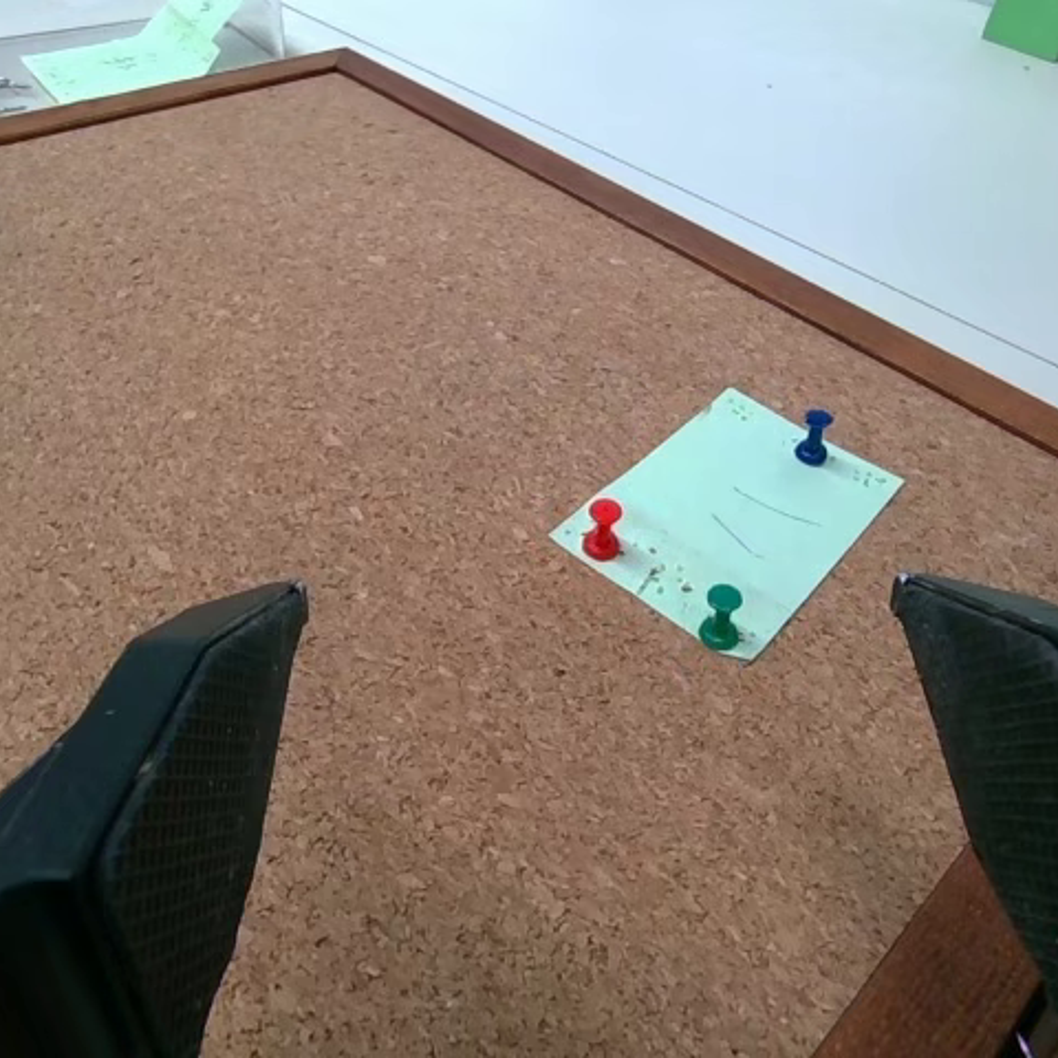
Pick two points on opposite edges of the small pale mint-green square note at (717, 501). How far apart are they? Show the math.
Physical size ≈ 5.1 cm
Edge pixels: (655, 450), (819, 587)
Size in pixels = sqrt((819 - 655)^2 + (587 - 450)^2) = 214 px
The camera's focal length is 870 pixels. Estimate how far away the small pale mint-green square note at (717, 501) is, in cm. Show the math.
Distance = focal length * physical size / size in pixels = 870 * 5.1 / 214 = 20.7 cm
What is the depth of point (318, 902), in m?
0.131
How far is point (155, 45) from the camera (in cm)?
37.6
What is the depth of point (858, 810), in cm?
14.8
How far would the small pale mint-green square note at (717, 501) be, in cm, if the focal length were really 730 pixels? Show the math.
Distance = focal length * physical size / size in pixels = 730 * 5.1 / 214 = 17.4 cm
